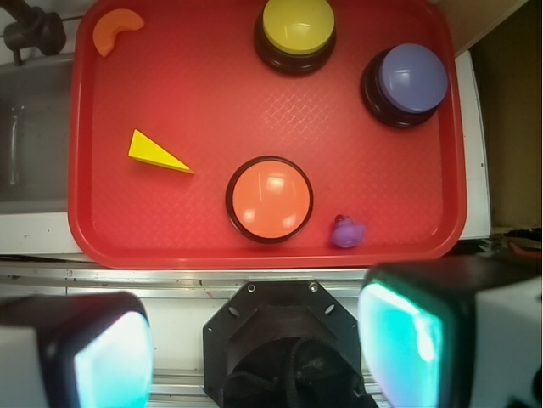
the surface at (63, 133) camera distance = 0.298 metres
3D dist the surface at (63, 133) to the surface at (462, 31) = 0.451 metres
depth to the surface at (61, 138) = 0.297 metres
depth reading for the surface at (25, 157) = 0.297 metres
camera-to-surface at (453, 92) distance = 0.281 metres
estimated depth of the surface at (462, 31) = 0.273 metres
